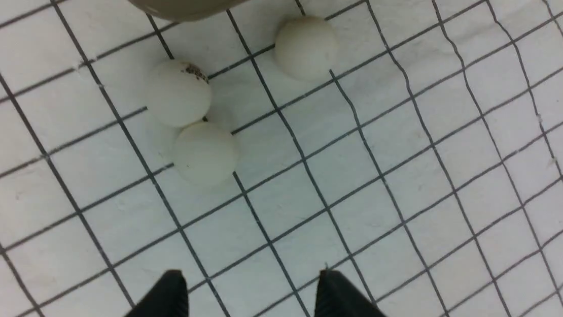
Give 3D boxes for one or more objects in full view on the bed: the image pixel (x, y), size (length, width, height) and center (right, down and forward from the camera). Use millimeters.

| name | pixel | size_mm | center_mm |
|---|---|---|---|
| white ball | [306, 48] | [35, 33, 37] | [12, -65, 295] |

